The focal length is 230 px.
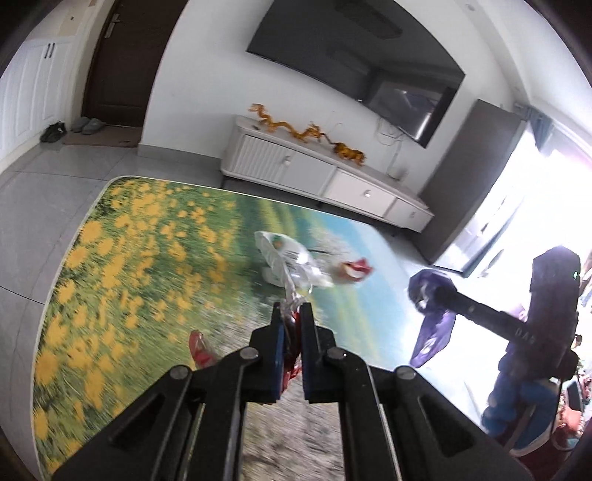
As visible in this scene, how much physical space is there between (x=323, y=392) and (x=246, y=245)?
0.259 metres

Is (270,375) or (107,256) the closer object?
(270,375)

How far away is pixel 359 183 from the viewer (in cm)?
144.4

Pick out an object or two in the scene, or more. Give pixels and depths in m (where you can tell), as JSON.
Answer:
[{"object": "table", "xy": [111, 259], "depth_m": 0.195}, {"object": "white printed bag", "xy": [289, 259]}, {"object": "red-and-white wrapper", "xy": [353, 269], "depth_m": 0.340}, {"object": "purple plastic bag", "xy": [431, 333], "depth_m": 0.176}, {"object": "crumpled clear-and-red wrapper", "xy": [292, 296]}, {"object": "red scrap", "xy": [200, 353], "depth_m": 0.110}]

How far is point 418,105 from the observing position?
1296mm

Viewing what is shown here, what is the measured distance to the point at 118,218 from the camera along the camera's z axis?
23.6 centimetres

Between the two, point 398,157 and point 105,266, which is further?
point 398,157

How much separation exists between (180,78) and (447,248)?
7.968ft

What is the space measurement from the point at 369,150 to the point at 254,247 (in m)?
1.631

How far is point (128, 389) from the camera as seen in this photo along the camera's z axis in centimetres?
12.0

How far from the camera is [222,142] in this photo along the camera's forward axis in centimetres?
130.1

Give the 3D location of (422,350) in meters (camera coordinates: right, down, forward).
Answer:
(0.123, 0.095, 0.175)

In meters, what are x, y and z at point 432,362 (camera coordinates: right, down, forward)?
(0.227, 0.183, 0.284)

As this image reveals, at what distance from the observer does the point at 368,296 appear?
34.0 centimetres

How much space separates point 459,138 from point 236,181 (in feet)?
6.917

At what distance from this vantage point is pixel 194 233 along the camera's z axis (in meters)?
0.282

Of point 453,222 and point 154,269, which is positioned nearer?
point 154,269

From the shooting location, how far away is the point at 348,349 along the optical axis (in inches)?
9.81
